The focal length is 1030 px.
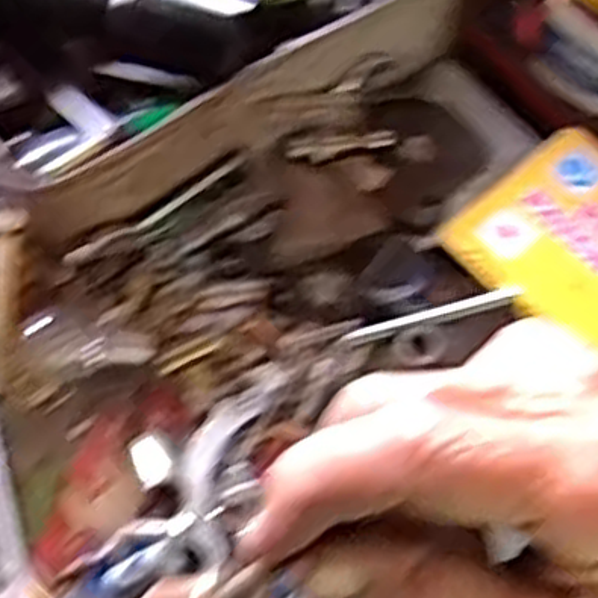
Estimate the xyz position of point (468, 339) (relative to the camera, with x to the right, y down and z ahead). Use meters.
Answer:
(0.058, 0.013, 0.359)

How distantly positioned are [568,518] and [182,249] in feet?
0.680

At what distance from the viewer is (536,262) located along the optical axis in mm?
368

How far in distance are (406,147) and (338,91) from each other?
0.034 metres

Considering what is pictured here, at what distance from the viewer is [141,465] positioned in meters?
0.345

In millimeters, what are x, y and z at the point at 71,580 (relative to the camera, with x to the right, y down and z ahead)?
(-73, 89, 341)

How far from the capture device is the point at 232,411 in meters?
0.357

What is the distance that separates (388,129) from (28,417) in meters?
0.170

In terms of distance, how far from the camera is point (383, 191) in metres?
0.386

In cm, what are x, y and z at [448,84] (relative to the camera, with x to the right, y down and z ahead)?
(6.2, -9.0, 42.1)

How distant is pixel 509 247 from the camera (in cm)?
36.8

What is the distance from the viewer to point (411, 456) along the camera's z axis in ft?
0.653

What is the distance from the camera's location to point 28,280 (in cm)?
37.3

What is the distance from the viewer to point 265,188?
377 millimetres

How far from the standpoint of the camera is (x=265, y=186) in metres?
0.377
